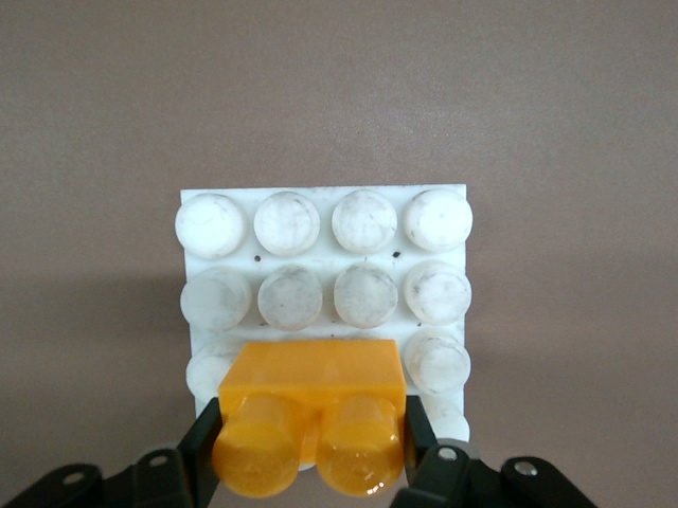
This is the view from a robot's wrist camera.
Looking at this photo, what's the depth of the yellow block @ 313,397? 5.3 inches
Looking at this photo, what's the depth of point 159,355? 7.6 inches
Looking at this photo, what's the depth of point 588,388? 7.9 inches
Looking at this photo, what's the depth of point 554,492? 3.7 inches
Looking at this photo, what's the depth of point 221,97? 7.1 inches
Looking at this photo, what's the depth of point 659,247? 7.7 inches
